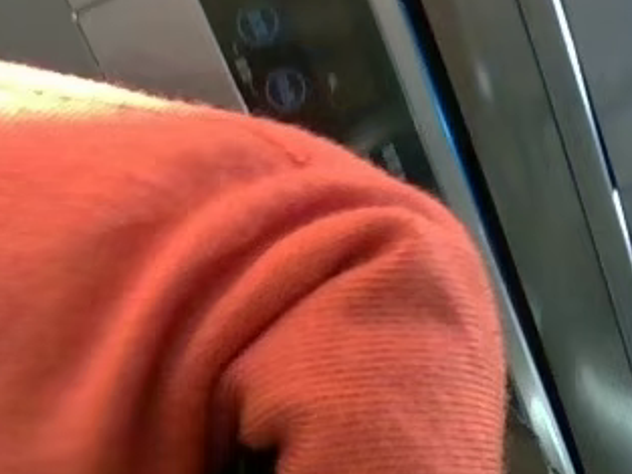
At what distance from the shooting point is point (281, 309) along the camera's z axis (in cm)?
8.4

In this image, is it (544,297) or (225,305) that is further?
(544,297)

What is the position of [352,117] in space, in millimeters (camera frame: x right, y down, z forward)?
(12, -40, 284)

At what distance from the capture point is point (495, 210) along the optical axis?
29.3cm

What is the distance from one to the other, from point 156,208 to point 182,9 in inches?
7.70

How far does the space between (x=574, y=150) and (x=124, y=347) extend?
23.3 centimetres

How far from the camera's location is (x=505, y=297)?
301 millimetres

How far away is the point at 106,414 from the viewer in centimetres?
8.8

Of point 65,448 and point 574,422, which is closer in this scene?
point 65,448

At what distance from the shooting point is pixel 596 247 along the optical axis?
0.296 m

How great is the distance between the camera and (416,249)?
0.084m

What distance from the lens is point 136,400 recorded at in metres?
0.088

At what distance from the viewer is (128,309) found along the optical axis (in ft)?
0.295

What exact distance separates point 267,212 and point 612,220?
0.233m

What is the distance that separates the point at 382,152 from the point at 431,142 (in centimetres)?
1.7

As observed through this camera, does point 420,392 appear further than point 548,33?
No

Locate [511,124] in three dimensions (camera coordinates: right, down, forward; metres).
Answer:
(0.068, -0.038, 0.286)

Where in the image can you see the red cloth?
[45,351]
